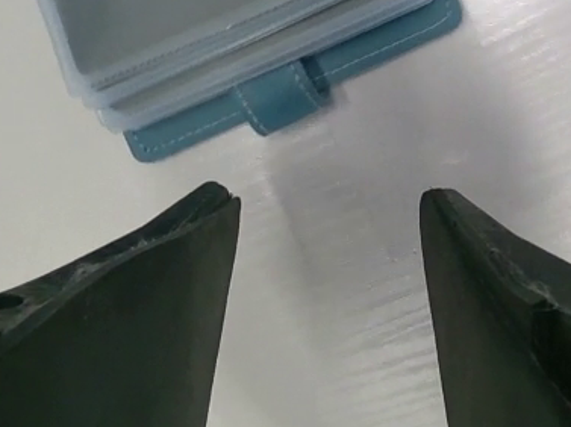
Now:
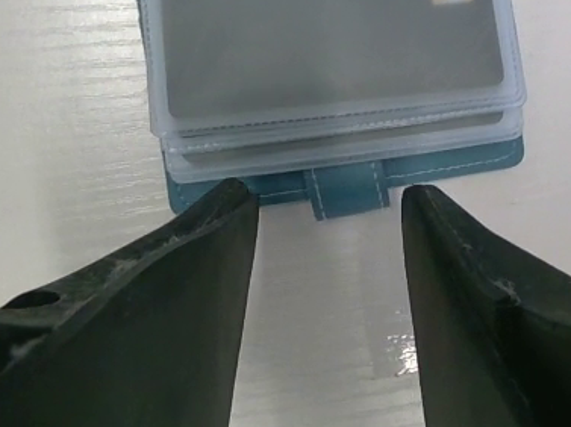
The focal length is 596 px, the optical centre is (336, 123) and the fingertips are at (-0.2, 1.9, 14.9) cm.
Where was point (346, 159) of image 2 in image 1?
[265, 67]
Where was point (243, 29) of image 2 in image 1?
out of view
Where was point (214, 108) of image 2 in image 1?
[119, 52]
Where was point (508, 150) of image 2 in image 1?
[442, 13]
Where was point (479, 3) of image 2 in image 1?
out of view
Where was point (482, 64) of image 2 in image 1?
out of view
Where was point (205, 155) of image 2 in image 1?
[129, 100]
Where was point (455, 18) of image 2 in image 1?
out of view
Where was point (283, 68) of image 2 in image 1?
out of view
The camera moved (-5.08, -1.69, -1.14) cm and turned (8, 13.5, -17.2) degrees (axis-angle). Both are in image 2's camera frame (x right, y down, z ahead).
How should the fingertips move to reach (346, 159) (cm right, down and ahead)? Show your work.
Match in image 1: (265, 67)
Lens distortion: small
With the camera's turn undone = (265, 67) rotated by (-8, -13.5, 17.2) degrees = (127, 108)
Disparity in x = 127 - 346 = -219 px
Pixels from centre = 127 - 336 = -209 px
Depth = (focal length · move right - pixels from centre · move ahead) / disparity = (596 · (-5.08) - (-209) · (-1.14)) / (-219) = (-3027.68 - 238.26) / (-219) = -3265.94 / (-219) = 14.9 cm
Right of the camera = (x - centre x) · depth / focal length = (346 - 336) · 14.9 / 596 = 0.2 cm
Down from the camera = (y - centre y) · depth / focal length = (159 - 123) · 14.9 / 596 = 0.9 cm
Offset = (right, down, depth) - fingertips = (0.2, 0.9, 14.9) - (-0.2, 1.9, 14.9) = (0.4, -1.0, 0.0) cm
Would closing now pinch that exact spot? maybe
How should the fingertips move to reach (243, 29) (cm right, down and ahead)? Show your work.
Match in image 1: out of view, so can't triangulate
Depth by eye ≈ 14.9 cm
Right of the camera = (x - centre x) · depth / focal length = (243 - 336) · 14.9 / 596 = -2.3 cm
Down from the camera = (y - centre y) · depth / focal length = (29 - 123) · 14.9 / 596 = -2.4 cm
Offset = (right, down, depth) - fingertips = (-2.3, -2.4, 14.9) - (-0.2, 1.9, 14.9) = (-2.1, -4.3, 0.0) cm
Would closing now pinch that exact spot? no
